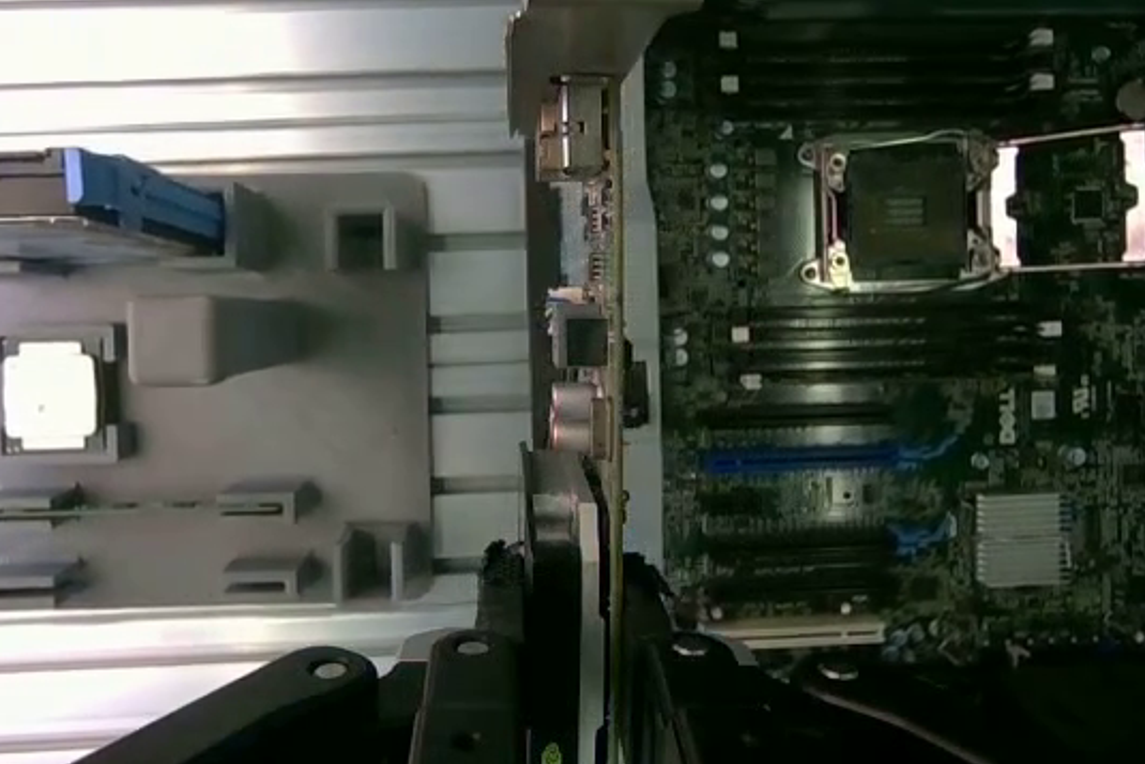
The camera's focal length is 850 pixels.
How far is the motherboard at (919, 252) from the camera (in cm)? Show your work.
Real size ≈ 30.3 cm
Edges: (917, 22), (925, 655)
Apparent size = √((925 - 917)² + (655 - 22)²) = 633 px
Depth = focal length · real size / apparent size = 850 · 30.3 / 633 = 40.7 cm
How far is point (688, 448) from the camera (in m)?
0.399
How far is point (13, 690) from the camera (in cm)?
41.1
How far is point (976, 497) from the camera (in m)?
0.398
